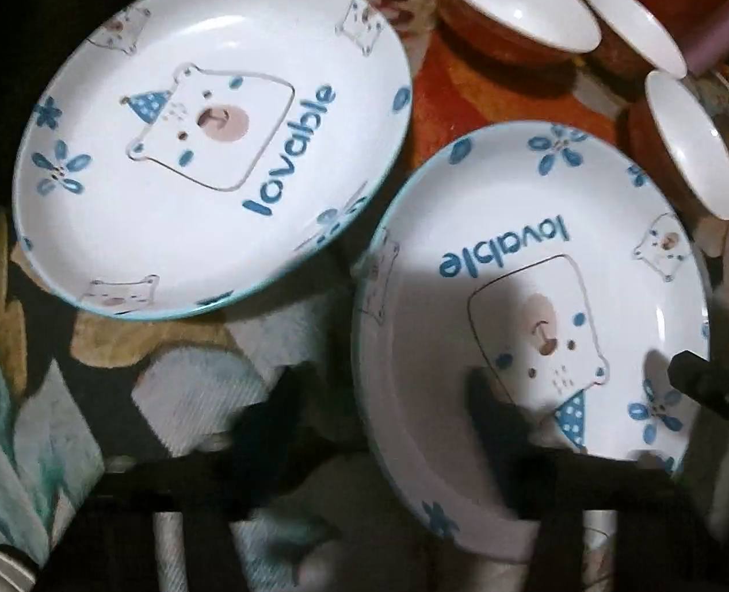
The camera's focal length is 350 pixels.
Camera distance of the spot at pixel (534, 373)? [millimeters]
137 mm
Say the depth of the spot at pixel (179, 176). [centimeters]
13.3 cm
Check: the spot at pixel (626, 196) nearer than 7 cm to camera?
no
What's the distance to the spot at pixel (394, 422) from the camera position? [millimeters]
118 mm
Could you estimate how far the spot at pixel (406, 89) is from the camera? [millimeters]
116 mm
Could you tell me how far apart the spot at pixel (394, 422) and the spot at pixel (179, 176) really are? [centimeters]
13.4 cm
